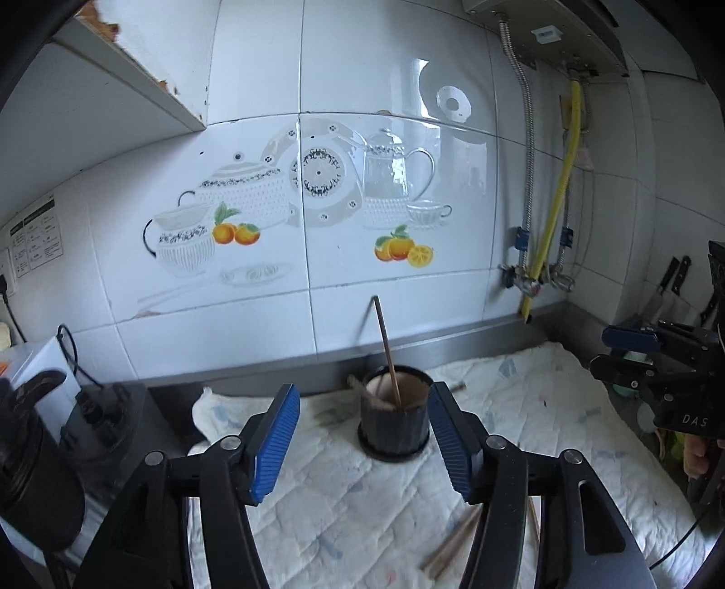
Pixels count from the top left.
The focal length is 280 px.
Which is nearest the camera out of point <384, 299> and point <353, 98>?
Point <353, 98>.
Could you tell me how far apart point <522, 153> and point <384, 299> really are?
Around 38.7 cm.
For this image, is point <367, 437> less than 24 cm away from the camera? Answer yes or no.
No.
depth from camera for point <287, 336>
Around 41.3 cm.
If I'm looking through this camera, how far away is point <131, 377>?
Around 34.9 cm.
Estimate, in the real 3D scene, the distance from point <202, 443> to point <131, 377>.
Around 17.4 cm.
